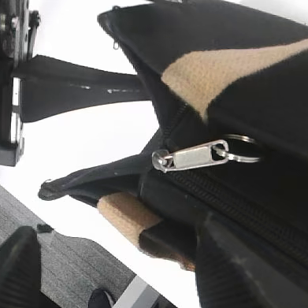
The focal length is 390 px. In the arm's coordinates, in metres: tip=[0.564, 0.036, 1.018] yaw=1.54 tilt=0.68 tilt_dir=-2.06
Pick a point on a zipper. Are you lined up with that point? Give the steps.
Zipper: at (247, 215)
Spot straight below the gripper: (191, 218)
Error right in the picture: about 0.023 m
Error up in the picture: about 0.004 m
Picture right, in the arm's axes = (cos(yaw), sin(yaw)) = (cos(1.54), sin(1.54)) = (0.031, 1.000)
Picture up, in the arm's axes = (-sin(yaw), cos(yaw)) = (-1.000, 0.031)
Move = error right * picture right + error up * picture up = 0.023 * (0.031, 1.000) + 0.004 * (-1.000, 0.031) = (-0.003, 0.023) m
New position = tip + move = (0.564, 0.036) + (-0.003, 0.023) = (0.561, 0.059) m
Distance to move = sqrt((-0.003)^2 + 0.023^2) = 0.023 m
Lined up (within 0.02 m)? 0.023 >= 0.02, so no
